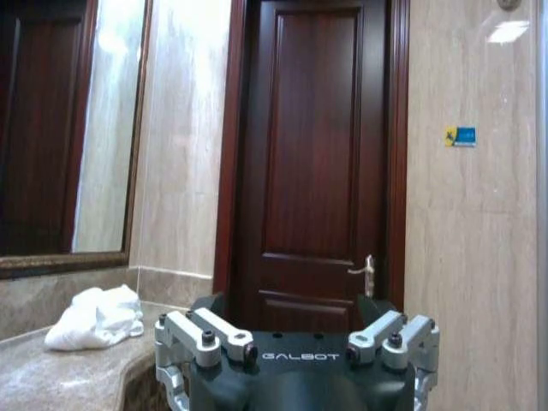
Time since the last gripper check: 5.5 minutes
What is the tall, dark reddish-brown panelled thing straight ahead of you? It is a closed wooden door.
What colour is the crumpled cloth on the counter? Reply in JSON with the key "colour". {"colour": "white"}
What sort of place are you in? It looks like a washroom with stone-look walls, a counter and a mirror.
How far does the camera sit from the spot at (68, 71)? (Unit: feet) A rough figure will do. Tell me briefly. The camera is 5 ft from the spot at (68, 71).
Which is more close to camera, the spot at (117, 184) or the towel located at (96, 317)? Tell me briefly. the towel located at (96, 317)
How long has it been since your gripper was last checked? It has been 5.5 minutes since the last gripper check.
